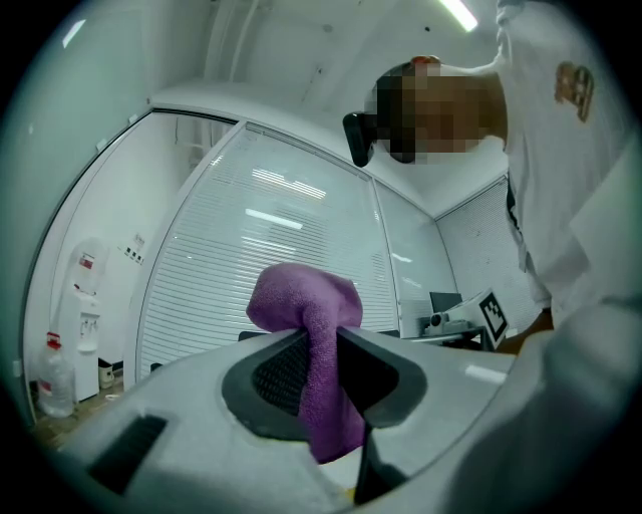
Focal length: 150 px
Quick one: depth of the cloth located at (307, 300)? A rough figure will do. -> about 10 cm
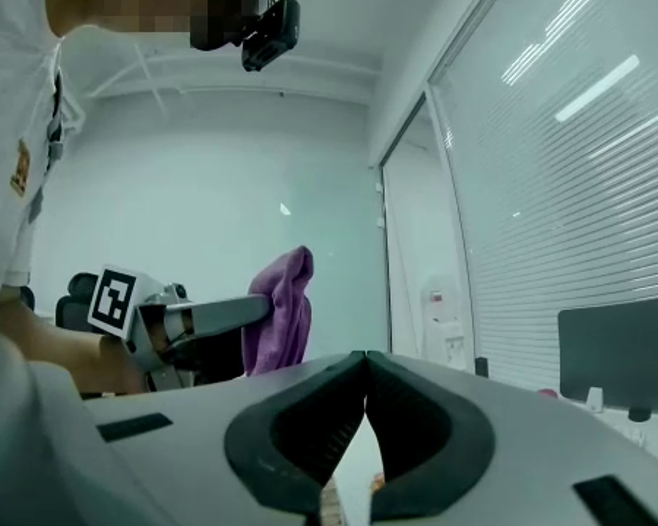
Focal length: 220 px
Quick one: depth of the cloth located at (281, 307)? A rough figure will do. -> about 21 cm
